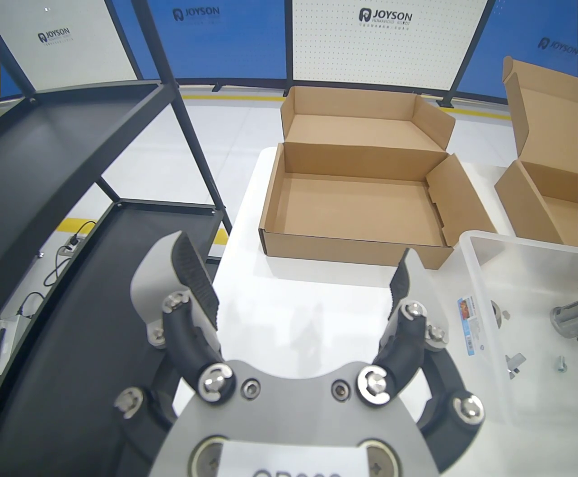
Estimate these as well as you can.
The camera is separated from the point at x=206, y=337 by 3.3 inches.
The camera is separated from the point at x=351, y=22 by 56.5 inches.
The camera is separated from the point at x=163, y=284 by 3.3 inches.
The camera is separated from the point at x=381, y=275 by 12.7 inches.
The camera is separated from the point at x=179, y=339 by 2.9 inches.
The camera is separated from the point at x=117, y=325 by 19.3 inches.
